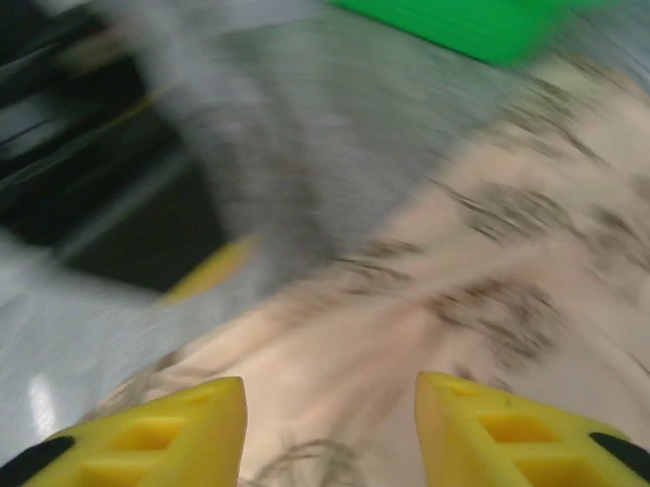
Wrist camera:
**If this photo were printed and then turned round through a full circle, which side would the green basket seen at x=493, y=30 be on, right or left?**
Right.

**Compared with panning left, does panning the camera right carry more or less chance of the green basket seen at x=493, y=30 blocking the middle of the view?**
More.

